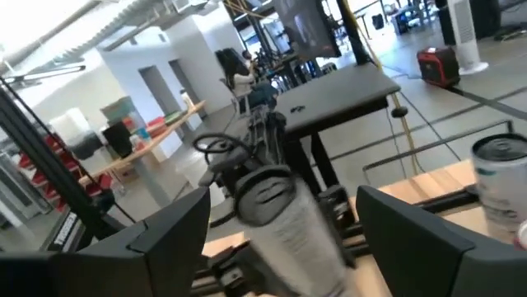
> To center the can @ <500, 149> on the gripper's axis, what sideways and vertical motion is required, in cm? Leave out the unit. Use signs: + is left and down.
(-25.3, 4.6)
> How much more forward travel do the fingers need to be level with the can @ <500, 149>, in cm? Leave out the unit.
17.6
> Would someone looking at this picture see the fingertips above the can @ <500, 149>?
no
